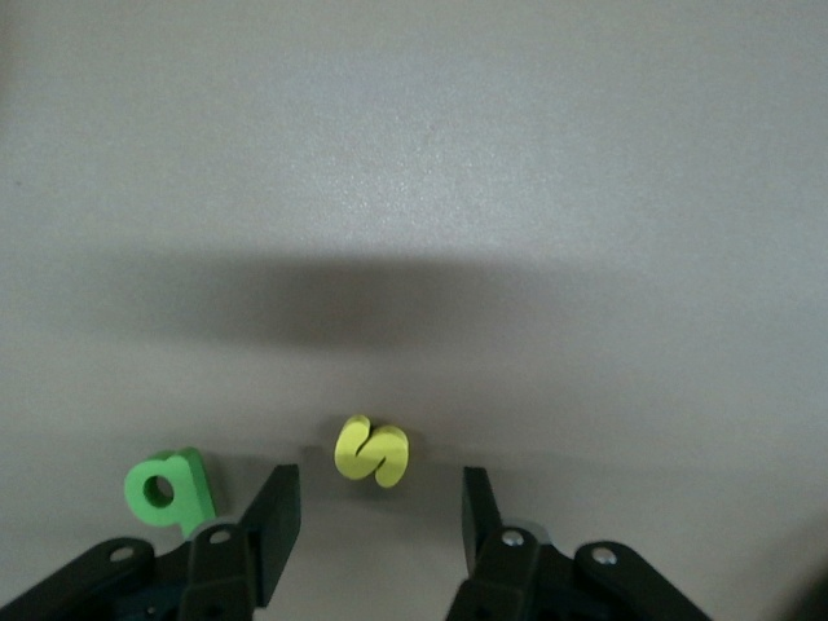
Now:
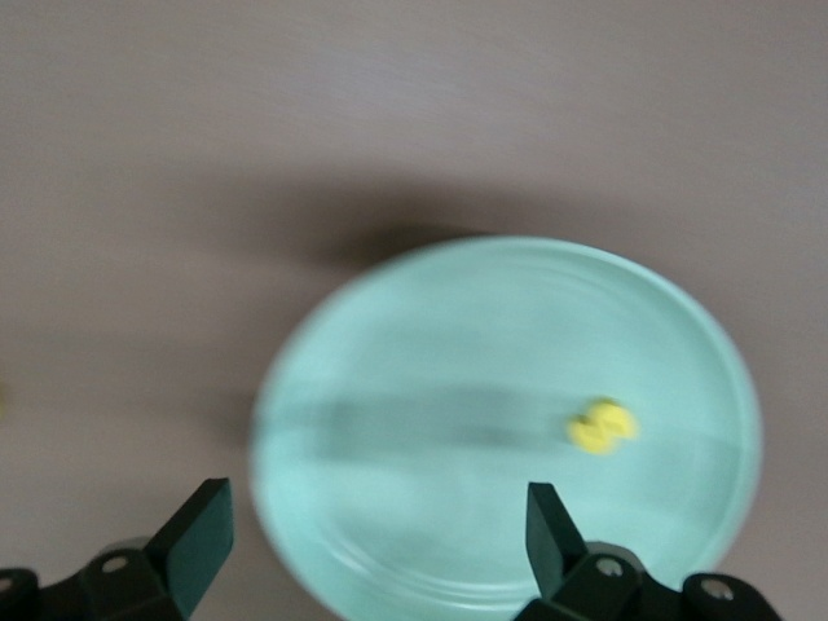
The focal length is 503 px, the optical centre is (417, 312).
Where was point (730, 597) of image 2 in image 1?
on the gripper
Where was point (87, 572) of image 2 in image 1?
on the gripper
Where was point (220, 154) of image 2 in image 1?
[707, 440]
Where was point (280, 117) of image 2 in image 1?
[773, 400]
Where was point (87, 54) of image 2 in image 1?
[585, 356]
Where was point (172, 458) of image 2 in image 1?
out of view
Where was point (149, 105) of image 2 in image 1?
[640, 398]
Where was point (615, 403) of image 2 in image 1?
out of view
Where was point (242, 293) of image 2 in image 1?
[712, 578]
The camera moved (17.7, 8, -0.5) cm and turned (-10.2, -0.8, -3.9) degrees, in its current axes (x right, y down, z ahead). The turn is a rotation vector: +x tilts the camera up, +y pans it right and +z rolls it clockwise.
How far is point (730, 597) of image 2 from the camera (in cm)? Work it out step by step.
In image 1: it moves with the camera, so can't triangulate
Estimated depth ~ 9.2 cm
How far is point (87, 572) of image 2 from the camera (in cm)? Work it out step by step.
In image 1: it moves with the camera, so can't triangulate
Estimated depth ~ 10.1 cm
